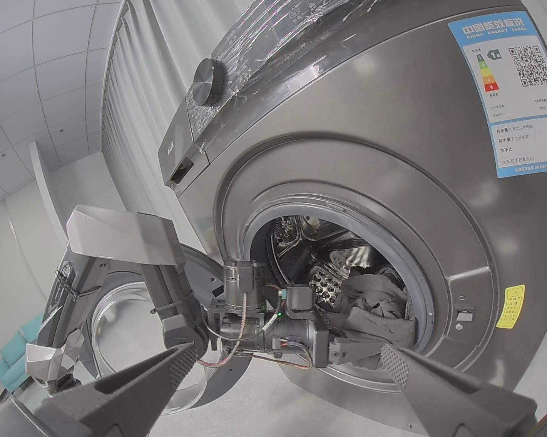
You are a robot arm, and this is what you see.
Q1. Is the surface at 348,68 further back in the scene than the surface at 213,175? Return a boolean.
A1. false

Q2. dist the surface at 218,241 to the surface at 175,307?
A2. I get 19.7 cm.

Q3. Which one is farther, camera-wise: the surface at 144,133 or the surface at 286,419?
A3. That's the surface at 144,133.

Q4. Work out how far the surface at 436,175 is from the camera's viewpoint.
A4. 12.1 cm or so.

